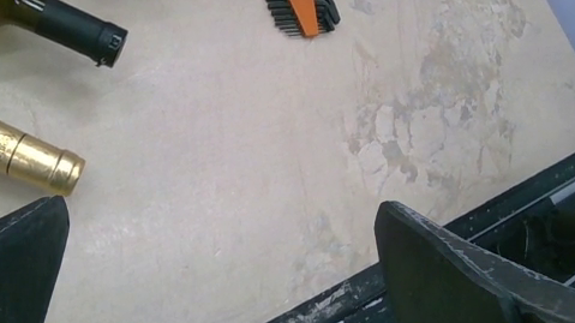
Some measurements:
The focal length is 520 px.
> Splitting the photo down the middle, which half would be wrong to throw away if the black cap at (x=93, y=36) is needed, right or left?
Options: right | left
left
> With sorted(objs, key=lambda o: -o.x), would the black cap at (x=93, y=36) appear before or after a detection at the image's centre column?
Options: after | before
after
